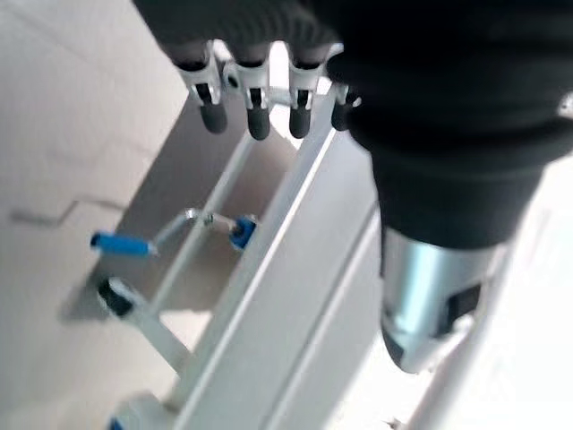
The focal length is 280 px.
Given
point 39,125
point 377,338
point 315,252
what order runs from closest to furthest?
point 377,338
point 315,252
point 39,125

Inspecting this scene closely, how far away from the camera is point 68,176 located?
1.970ft

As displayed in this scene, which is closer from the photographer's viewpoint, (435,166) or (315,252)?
(435,166)

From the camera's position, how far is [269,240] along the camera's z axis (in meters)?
0.36

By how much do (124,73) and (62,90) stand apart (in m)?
0.13

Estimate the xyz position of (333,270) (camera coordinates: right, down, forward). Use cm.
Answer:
(4.9, 4.8, 32.9)

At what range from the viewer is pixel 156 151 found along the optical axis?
727mm

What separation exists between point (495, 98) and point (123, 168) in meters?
0.78

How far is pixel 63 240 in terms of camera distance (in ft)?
2.08

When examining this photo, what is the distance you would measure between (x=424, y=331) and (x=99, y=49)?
75.7cm

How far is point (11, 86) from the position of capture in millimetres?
486

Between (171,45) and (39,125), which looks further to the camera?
(39,125)

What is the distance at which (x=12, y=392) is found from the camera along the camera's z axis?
0.66 m

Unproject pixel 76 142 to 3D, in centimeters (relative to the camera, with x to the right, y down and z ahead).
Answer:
(-45.2, -18.1, 59.2)

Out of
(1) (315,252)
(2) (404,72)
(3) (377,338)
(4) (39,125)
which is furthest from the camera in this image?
(4) (39,125)

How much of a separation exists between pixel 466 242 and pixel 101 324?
94.6 centimetres

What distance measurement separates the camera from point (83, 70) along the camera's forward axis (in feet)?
1.84

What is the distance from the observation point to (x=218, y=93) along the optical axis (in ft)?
0.47

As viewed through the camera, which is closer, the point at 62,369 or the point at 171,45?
the point at 171,45

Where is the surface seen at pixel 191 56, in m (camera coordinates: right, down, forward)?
(-0.037, -0.064, 0.105)

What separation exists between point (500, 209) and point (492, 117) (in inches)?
0.98

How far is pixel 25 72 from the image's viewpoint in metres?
0.49

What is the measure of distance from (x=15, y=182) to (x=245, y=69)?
643 millimetres
